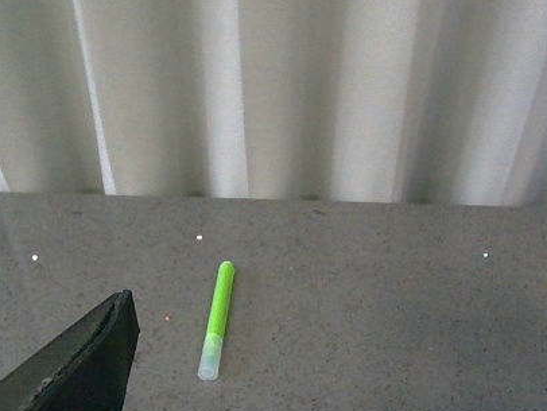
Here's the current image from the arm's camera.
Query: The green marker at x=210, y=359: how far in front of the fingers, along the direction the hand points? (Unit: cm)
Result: 23.7 centimeters along the approach axis.
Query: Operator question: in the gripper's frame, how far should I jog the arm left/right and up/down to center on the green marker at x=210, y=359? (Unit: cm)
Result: Move the gripper 8.0 centimeters left and 26.4 centimeters down.
